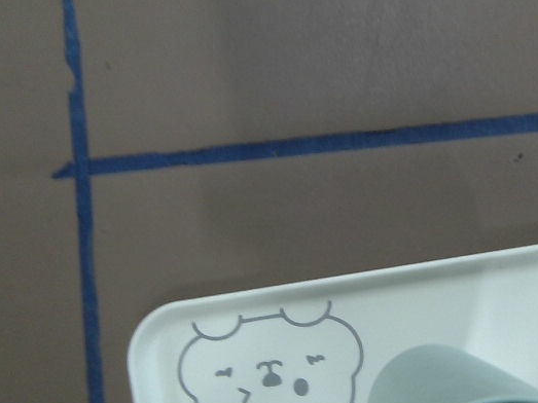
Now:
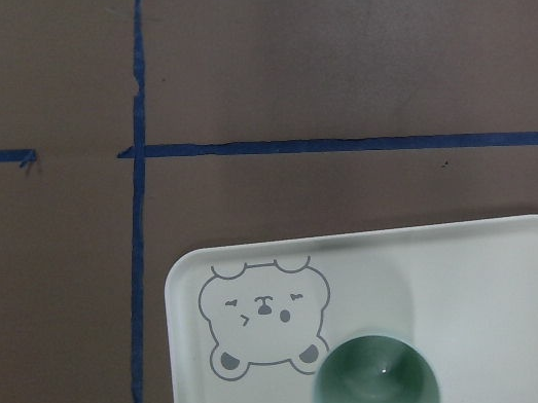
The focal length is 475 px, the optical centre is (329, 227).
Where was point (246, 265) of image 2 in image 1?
[241, 319]
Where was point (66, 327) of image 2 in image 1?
out of view
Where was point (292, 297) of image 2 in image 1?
[310, 360]
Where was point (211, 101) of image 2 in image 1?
[176, 89]
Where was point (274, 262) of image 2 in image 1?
[280, 313]
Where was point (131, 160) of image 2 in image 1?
[71, 181]
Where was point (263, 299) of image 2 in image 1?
[269, 365]
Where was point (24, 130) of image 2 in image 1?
out of view
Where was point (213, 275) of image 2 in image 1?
[196, 334]
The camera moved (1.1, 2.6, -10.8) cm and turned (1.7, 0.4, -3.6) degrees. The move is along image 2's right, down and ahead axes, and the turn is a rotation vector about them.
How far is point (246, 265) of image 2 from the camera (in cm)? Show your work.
Same point in image 1: (241, 319)
Lens distortion: small
Without the rotation = (241, 319) rotated by (-1.7, -0.4, 3.6) degrees = (231, 328)
Disparity in y = 328 - 265 = 63 px
Pixels from centre = 328 - 227 = 101 px
Depth = (focal length * move down - pixels from centre * move ahead) / disparity = (475 * 2.6 - 101 * (-10.8)) / 63 = (1235 - (-1090.8)) / 63 = 2325.8 / 63 = 36.9 cm
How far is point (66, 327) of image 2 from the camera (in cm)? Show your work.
Same point in image 1: out of view, so can't triangulate
Depth ≈ 37.9 cm
